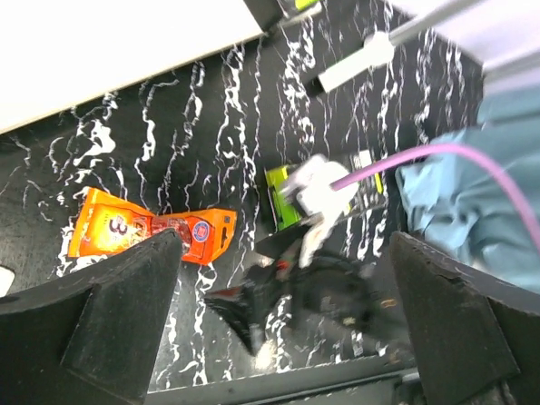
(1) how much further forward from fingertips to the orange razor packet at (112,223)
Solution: 13.3 cm.
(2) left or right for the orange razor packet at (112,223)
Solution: Left.
